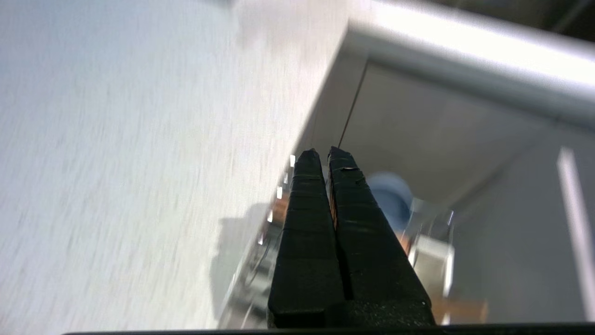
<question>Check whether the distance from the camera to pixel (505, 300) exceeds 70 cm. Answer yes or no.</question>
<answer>No</answer>
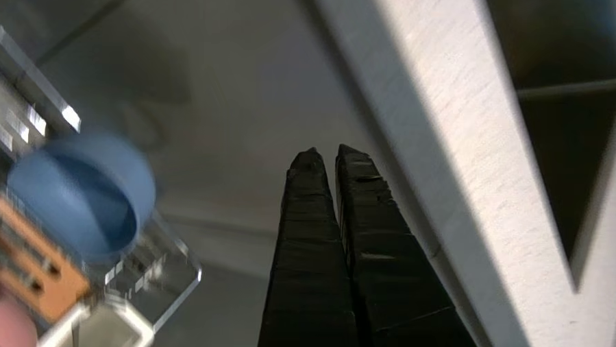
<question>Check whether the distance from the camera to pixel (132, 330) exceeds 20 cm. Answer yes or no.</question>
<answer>Yes</answer>
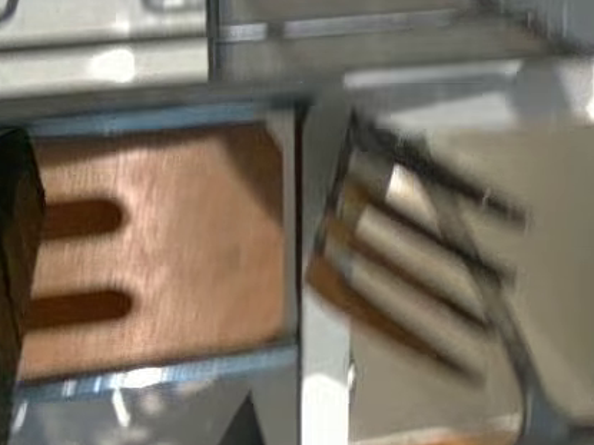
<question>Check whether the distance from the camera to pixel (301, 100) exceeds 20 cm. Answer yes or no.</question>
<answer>No</answer>
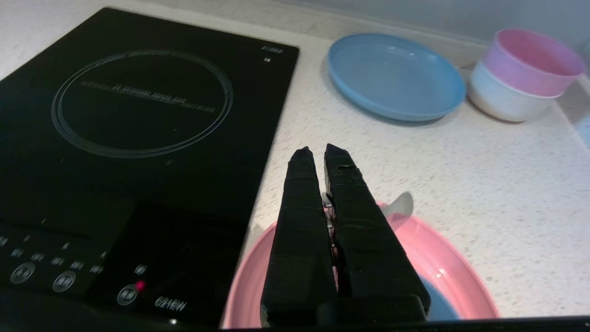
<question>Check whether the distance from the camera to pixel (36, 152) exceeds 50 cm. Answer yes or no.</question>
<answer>No</answer>
